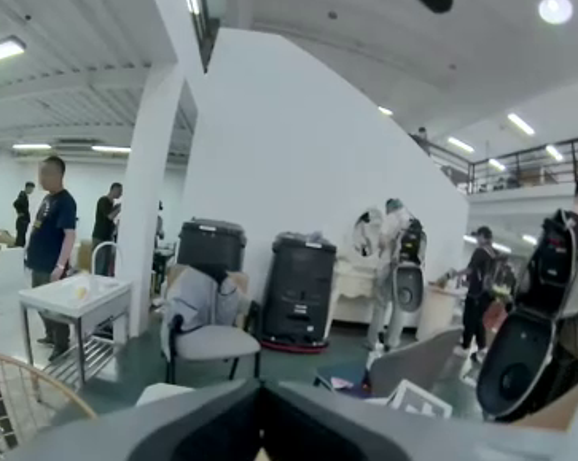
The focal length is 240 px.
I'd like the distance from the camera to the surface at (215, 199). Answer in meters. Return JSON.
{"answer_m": 2.63}

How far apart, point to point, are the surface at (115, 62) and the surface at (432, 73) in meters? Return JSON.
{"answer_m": 7.05}

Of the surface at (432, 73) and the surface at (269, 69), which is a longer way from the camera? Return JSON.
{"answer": "surface at (432, 73)"}

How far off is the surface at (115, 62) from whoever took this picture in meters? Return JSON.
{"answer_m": 1.87}

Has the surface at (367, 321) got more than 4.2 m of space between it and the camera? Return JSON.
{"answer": false}

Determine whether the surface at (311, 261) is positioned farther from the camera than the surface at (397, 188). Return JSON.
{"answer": false}

